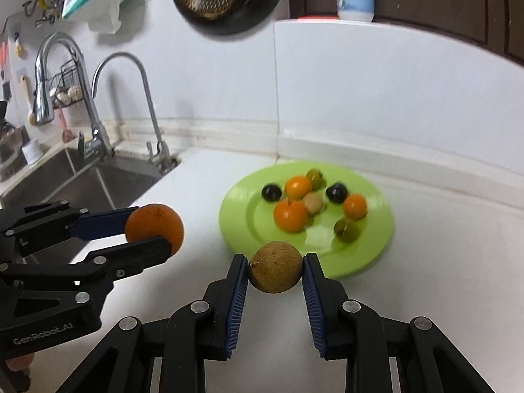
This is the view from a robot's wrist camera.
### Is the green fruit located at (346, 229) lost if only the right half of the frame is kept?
no

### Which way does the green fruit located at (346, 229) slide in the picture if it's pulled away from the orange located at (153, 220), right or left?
right

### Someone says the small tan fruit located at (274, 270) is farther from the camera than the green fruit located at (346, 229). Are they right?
no

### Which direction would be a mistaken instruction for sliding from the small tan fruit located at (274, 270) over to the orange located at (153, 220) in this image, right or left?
right

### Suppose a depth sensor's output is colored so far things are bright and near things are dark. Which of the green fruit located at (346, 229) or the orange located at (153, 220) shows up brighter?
the green fruit

